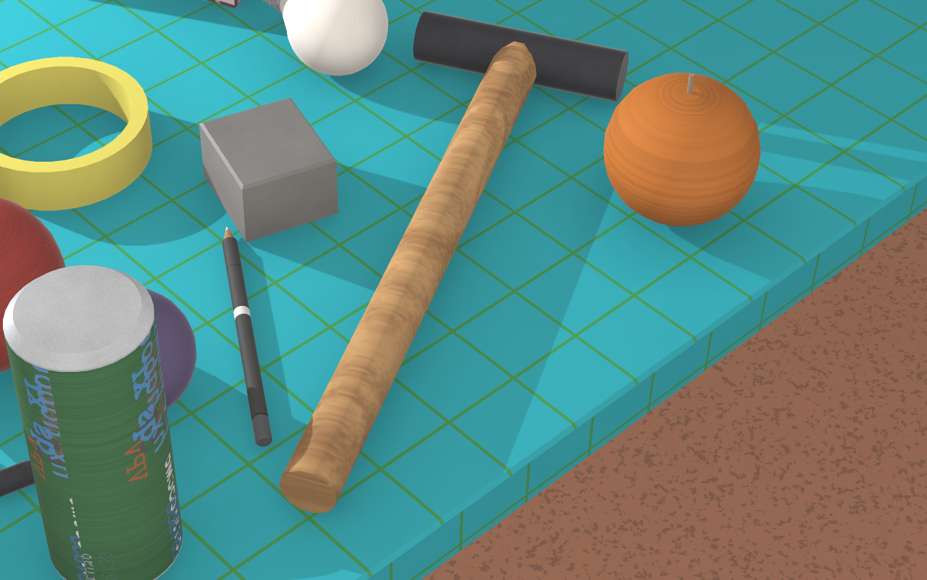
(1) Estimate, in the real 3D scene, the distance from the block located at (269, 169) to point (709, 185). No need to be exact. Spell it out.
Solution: Two hundred five millimetres.
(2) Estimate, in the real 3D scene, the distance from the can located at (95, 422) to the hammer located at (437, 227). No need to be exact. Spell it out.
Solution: Two hundred forty-two millimetres.
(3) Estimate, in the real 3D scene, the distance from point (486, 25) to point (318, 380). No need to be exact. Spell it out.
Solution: Two hundred forty-six millimetres.
